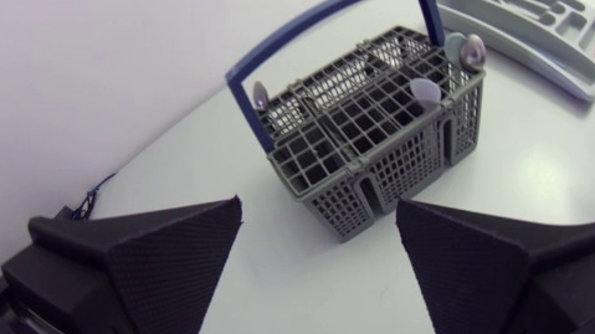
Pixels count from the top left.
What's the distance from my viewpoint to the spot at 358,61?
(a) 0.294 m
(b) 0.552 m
a

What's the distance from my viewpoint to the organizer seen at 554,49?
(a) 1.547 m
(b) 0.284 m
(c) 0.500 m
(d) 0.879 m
b

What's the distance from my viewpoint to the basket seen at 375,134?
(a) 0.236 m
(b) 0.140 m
a

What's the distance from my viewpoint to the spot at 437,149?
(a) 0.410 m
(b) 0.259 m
b

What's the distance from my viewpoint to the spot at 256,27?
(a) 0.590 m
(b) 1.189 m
a

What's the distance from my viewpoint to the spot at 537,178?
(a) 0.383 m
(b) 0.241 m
b

